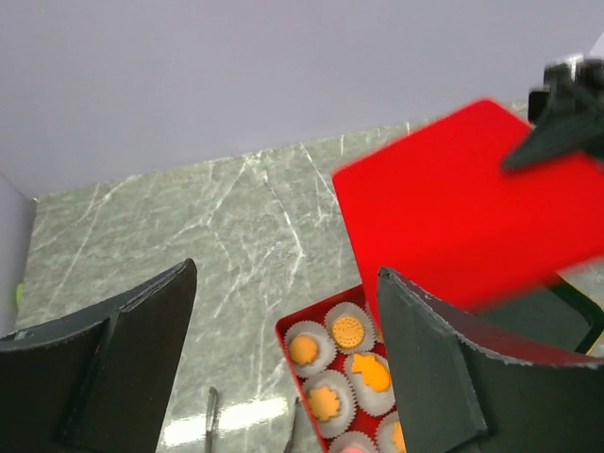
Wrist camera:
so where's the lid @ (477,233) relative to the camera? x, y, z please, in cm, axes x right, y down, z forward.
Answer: (13.6, 0.4, 28.3)
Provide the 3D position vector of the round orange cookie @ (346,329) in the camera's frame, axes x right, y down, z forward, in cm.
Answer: (6.8, 14.9, 54.5)
